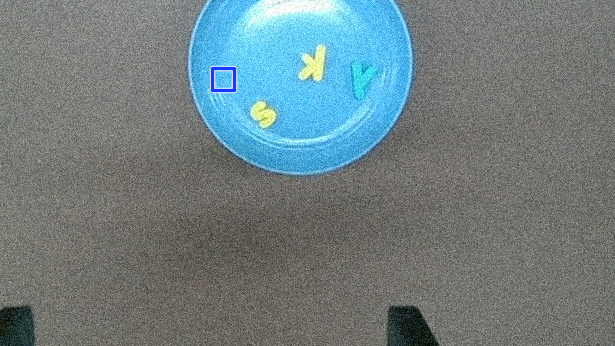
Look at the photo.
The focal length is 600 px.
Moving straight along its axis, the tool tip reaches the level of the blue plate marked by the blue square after 0.385 m.
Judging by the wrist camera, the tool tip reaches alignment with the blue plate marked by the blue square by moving up.
